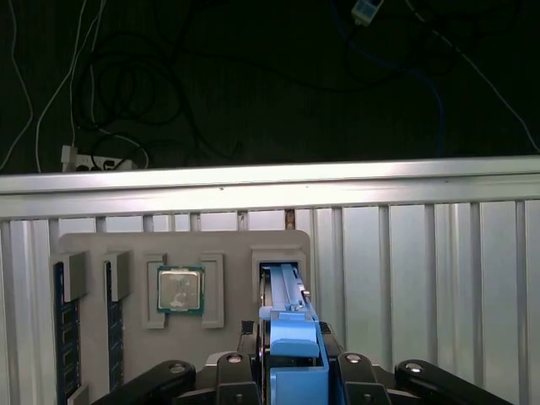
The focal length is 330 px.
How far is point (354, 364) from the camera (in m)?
0.10
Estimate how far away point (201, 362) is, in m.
0.28
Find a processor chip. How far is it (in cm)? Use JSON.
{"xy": [179, 288], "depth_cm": 26.1}
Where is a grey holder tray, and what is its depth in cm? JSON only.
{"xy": [227, 245], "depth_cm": 27.3}
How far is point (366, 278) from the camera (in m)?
0.28
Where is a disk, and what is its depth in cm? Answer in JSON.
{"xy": [291, 333], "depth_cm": 12.5}
